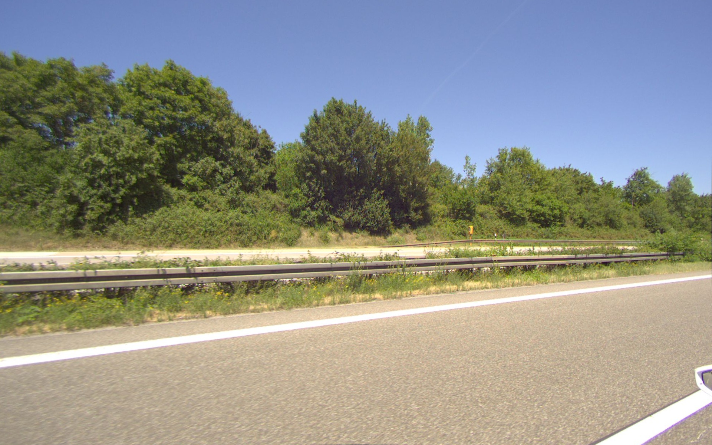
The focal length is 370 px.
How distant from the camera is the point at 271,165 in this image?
39.1 metres

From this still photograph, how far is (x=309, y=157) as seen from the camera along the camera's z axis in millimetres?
33277

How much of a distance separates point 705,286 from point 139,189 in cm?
3023

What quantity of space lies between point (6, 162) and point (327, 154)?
71.8 feet

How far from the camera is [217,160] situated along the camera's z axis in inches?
1273

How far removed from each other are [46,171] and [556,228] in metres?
55.4

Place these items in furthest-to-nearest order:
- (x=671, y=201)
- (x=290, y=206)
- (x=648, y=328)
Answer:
1. (x=671, y=201)
2. (x=290, y=206)
3. (x=648, y=328)

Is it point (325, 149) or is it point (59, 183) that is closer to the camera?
point (59, 183)

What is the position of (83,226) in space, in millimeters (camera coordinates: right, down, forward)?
(-17768, 80, 23597)

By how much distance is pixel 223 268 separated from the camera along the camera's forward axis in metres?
7.20

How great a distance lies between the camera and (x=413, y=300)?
7.26 m

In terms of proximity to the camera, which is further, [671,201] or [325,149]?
[671,201]

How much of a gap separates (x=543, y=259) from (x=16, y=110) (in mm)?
37777

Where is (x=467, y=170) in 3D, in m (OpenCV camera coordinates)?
(14.86, -7.19, 49.98)

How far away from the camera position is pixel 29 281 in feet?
18.8

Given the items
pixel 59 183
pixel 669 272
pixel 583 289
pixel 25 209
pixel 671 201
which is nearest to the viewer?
pixel 583 289

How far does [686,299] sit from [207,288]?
33.8 ft

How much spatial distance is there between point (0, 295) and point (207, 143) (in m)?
29.4

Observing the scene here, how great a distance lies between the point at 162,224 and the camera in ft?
85.2

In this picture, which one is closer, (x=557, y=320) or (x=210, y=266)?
(x=557, y=320)

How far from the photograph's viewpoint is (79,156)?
2411 centimetres

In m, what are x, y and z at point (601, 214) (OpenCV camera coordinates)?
(38.57, -1.64, 58.09)

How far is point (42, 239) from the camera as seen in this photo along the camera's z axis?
22.3m
